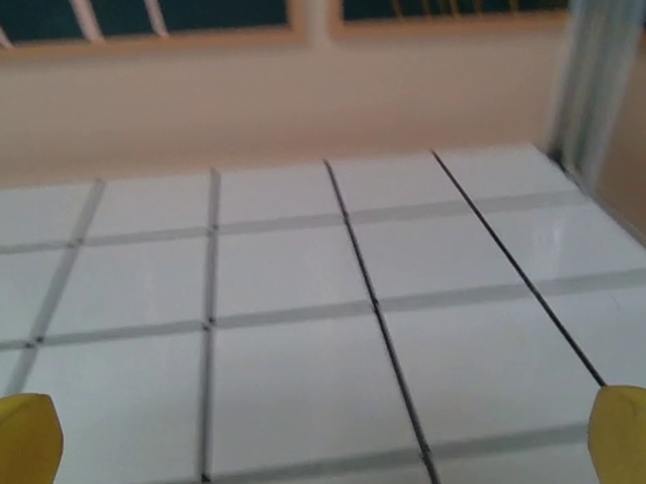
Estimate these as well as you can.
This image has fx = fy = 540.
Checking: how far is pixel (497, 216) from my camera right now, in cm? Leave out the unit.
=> 40.8
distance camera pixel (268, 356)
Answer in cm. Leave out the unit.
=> 29.6
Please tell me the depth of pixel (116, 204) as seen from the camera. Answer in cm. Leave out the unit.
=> 43.0
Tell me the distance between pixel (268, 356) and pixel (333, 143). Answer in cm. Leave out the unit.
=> 27.1
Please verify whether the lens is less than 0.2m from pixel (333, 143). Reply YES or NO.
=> NO.
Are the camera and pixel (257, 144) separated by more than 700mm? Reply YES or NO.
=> NO.
